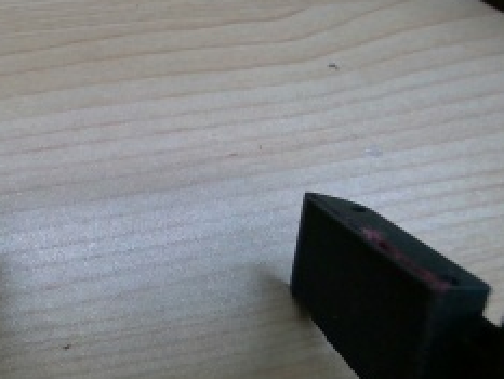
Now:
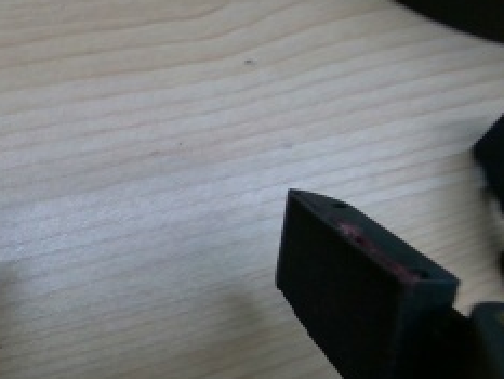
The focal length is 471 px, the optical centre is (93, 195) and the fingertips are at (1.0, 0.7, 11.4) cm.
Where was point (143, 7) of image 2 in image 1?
[221, 8]
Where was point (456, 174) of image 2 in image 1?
out of view
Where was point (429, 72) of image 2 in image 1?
out of view
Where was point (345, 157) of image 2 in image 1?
[441, 168]
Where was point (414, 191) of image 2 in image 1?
out of view
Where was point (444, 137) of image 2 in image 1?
out of view
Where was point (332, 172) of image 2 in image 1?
[427, 183]
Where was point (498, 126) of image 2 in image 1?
out of view
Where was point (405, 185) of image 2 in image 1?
out of view
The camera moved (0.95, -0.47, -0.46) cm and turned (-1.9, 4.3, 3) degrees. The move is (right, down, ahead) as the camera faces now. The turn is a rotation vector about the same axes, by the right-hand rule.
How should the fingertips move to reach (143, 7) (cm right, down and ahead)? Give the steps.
Match in image 1: (221, 8)
Lens distortion: small
With the camera's turn undone = (221, 8) rotated by (1.9, -4.3, -3) degrees = (175, -13)
Disparity in x = 175 − 143 = 32 px
Pixels from centre = 175 − 93 = 82 px
Depth = (focal length × move right − pixels from centre × move ahead) ÷ disparity = (471 × 0.95 − 82 × (-0.46)) ÷ 32 = (447.45 − (-37.72)) ÷ 32 = 485.17 ÷ 32 = 15.2 cm
Right of the camera = (x − centre x) × depth ÷ focal length = (143 − 93) × 15.2 ÷ 471 = 1.6 cm
Down from the camera = (y − centre y) × depth ÷ focal length = (7 − 195) × 15.2 ÷ 471 = -6.1 cm
Offset = (right, down, depth) − fingertips = (1.6, -6.1, 15.2) − (1.0, 0.7, 11.4) = (0.6, -6.8, 3.8) cm
Between the fingers? no
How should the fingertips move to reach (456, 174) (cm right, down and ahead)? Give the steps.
Match in image 1: out of view, so can't triangulate
Estimated depth ≈ 13.0 cm
Right of the camera = (x − centre x) × depth ÷ focal length = (456 − 93) × 13.0 ÷ 471 = 10.0 cm
Down from the camera = (y − centre y) × depth ÷ focal length = (174 − 195) × 13.0 ÷ 471 = -0.6 cm
Offset = (right, down, depth) − fingertips = (10.0, -0.6, 13.0) − (1.0, 0.7, 11.4) = (9.0, -1.3, 1.6) cm
Between the fingers? no
